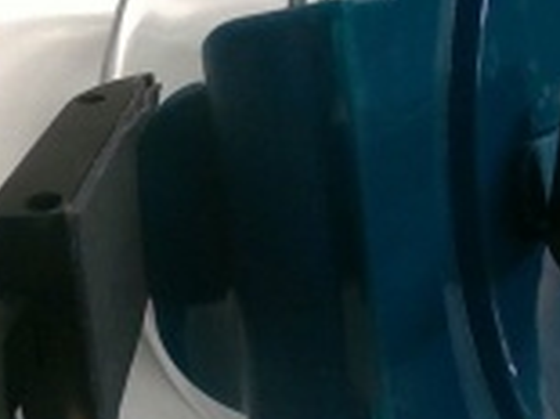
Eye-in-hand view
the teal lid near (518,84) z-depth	10.8 centimetres
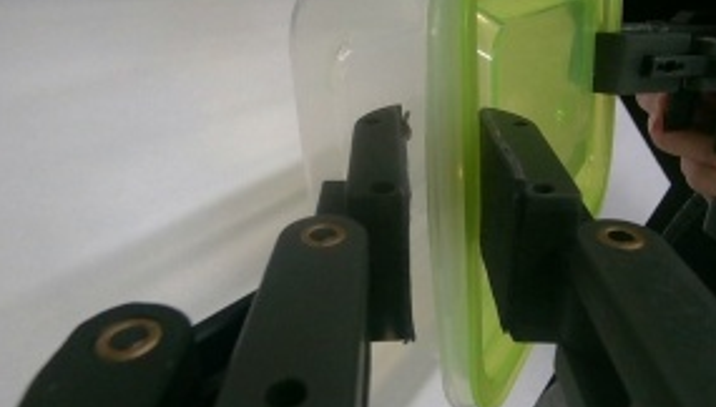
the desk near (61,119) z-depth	18.1 centimetres
